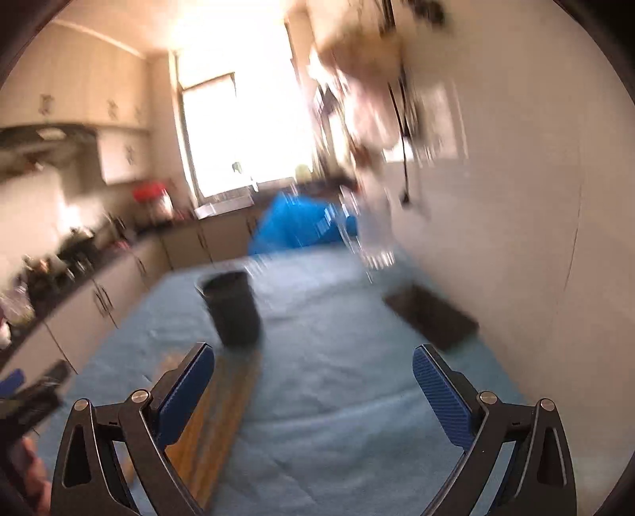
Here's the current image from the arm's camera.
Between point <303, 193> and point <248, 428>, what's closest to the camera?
point <248, 428>

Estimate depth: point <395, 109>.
575 mm

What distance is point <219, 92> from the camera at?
1655 mm

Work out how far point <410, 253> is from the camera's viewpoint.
809 mm

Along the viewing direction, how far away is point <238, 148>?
1905 mm

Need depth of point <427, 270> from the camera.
687 mm

